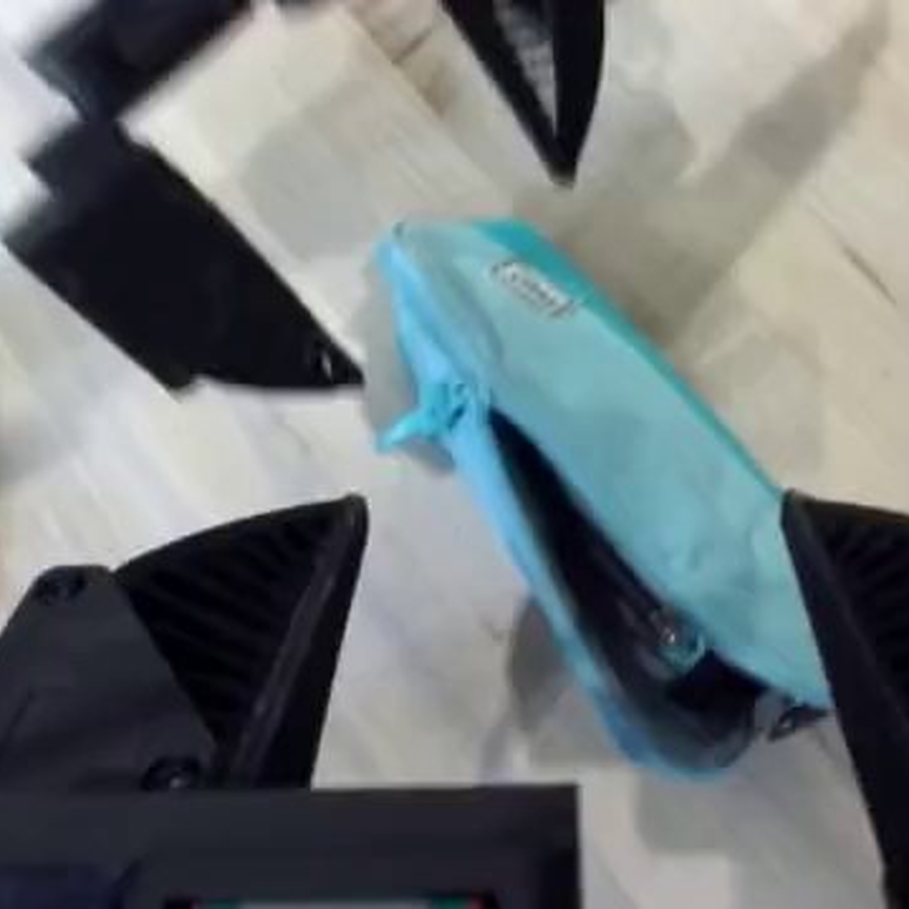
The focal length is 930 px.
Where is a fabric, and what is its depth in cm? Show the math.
Pixel: (528, 354)
Endpoints: (396, 228), (735, 665)
Size in pixels = √((735 − 396)² + (665 − 228)²) = 553 px
Real size ≈ 19.6 cm
Depth = focal length × real size ÷ size in pixels = 930 × 19.6 ÷ 553 = 33.0 cm
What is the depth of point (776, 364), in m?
0.370
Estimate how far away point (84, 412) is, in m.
0.432
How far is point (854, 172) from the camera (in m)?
0.373
